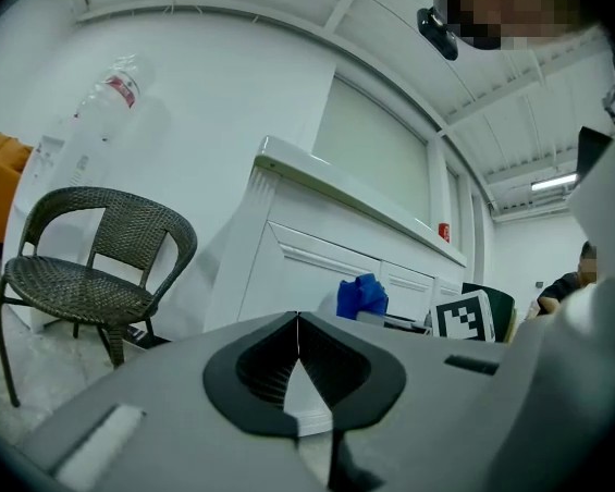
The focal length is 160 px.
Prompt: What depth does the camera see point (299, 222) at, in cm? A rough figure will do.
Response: 31 cm or so.

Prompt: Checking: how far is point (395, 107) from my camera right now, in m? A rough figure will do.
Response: Estimated at 1.49 m.

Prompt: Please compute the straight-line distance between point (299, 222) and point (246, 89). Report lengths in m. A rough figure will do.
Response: 1.10 m or so.

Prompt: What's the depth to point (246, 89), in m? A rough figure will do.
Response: 0.74 m from the camera.

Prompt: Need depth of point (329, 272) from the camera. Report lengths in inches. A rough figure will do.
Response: Estimated at 13 in.

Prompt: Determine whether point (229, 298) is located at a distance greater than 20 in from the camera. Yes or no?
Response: no

